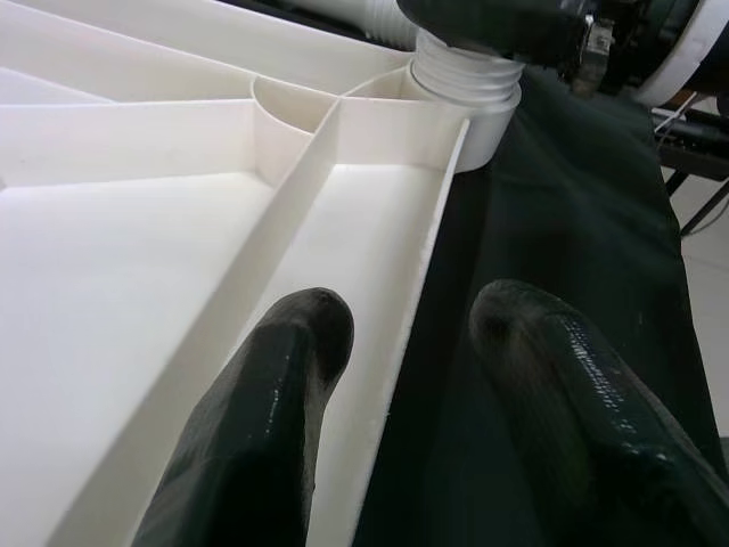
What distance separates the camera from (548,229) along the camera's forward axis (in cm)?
24.4

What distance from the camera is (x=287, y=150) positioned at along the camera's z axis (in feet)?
0.697

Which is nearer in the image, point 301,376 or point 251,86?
point 301,376

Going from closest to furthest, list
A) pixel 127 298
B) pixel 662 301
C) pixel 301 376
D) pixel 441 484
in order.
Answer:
pixel 301 376
pixel 441 484
pixel 127 298
pixel 662 301

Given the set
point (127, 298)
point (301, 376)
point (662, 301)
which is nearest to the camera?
point (301, 376)

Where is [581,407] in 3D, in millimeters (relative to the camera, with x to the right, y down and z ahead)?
(29, 18, 61)

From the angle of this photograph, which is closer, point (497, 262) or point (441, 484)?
point (441, 484)

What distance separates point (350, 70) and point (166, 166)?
0.114m

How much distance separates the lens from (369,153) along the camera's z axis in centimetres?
24.2

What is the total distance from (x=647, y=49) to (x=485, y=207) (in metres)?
0.098

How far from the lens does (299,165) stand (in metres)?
0.192

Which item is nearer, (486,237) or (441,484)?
(441,484)

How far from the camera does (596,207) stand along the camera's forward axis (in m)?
0.263

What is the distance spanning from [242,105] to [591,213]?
0.637ft

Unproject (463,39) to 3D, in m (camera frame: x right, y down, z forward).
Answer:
(0.042, -0.098, 0.193)

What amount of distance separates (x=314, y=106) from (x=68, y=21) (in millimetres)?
121

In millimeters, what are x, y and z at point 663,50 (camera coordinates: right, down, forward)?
(117, -87, 178)

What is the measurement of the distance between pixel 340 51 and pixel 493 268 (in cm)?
14.3

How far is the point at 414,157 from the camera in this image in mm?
246

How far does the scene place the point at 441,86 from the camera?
0.226 meters

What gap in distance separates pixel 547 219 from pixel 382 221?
9.6 cm

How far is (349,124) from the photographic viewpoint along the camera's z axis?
9.12 inches

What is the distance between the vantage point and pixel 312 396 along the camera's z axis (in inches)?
2.74
